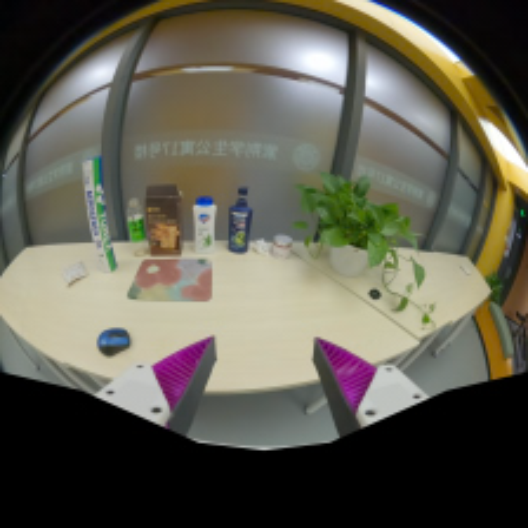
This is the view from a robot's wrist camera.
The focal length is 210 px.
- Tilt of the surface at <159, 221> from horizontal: 90°
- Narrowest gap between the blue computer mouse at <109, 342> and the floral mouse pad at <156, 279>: 130mm
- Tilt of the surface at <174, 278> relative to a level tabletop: 1°
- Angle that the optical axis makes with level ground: 33°
